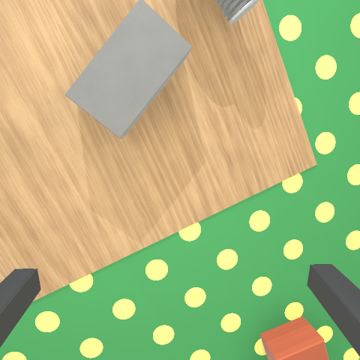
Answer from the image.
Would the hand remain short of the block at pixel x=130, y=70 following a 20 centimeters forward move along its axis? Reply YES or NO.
NO

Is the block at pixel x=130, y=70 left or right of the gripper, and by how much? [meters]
left: 0.029 meters

